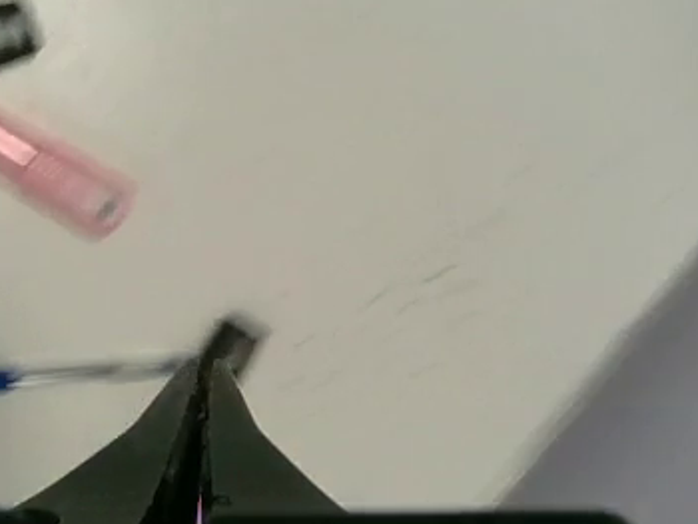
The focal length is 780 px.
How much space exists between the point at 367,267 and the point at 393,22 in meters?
0.133

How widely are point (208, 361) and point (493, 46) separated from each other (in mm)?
240

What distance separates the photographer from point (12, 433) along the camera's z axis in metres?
0.353

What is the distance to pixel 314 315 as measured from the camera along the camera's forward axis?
43.7cm

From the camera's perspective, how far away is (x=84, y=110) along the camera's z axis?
33.8cm

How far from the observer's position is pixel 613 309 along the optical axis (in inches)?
22.98

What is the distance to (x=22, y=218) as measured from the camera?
0.333m

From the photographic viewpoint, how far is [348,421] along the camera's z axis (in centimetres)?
47.1

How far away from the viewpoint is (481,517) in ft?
0.114

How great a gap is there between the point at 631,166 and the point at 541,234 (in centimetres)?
8.2

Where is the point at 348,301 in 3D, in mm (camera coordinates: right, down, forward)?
(-2, 23, 448)

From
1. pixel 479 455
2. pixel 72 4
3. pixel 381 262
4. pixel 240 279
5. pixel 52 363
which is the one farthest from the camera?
pixel 479 455

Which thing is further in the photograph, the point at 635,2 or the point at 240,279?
the point at 635,2

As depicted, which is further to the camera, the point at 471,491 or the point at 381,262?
the point at 471,491

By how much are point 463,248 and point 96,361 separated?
0.232m

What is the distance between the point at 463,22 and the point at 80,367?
276 mm

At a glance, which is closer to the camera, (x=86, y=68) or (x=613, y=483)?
(x=86, y=68)

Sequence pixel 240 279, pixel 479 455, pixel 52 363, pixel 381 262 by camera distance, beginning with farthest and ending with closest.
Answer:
1. pixel 479 455
2. pixel 381 262
3. pixel 240 279
4. pixel 52 363

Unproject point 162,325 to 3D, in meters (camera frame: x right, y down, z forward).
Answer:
(-0.094, 0.032, 0.386)

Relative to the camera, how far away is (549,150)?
0.506m

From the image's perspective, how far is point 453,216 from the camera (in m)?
0.477

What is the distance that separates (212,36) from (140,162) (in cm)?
6.8

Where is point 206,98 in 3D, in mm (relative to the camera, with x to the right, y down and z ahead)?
(-68, -78, 370)
